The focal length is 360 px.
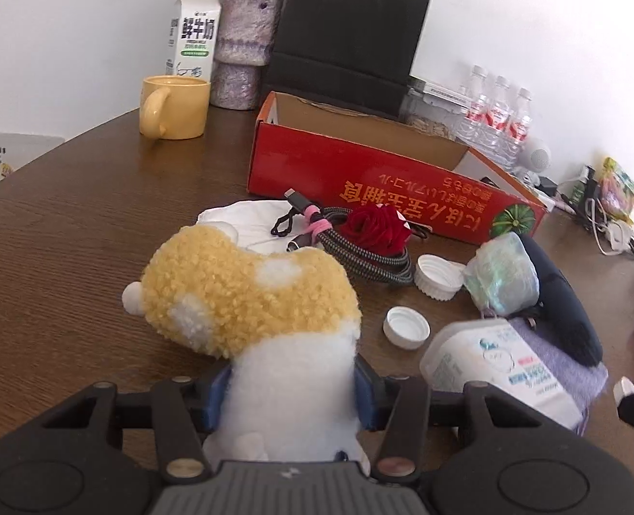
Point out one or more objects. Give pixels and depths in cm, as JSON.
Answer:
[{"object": "brown tabletop", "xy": [51, 241], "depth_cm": 21.4}, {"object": "yellow plush toy", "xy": [245, 298], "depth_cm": 12.7}]

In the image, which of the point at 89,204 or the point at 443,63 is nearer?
the point at 89,204

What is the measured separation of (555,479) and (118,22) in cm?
97.3

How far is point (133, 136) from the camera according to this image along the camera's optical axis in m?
0.419

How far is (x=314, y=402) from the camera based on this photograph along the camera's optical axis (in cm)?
10.4

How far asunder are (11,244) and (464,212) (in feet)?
1.351

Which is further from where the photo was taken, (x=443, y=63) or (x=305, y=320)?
(x=443, y=63)

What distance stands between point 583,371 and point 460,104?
51.9 cm

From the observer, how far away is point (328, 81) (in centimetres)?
61.3

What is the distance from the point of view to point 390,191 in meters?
0.336

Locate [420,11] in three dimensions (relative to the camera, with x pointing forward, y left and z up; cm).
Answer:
(52.3, -19.4, 44.6)

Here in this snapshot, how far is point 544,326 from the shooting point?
24.8 cm

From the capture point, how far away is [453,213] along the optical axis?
352mm

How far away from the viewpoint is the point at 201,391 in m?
0.095

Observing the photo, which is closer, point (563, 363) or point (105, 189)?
point (563, 363)

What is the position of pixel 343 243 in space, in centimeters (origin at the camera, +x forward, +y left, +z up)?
(25.3, -1.9, 1.0)

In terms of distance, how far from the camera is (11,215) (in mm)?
224

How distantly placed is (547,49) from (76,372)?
98.7cm
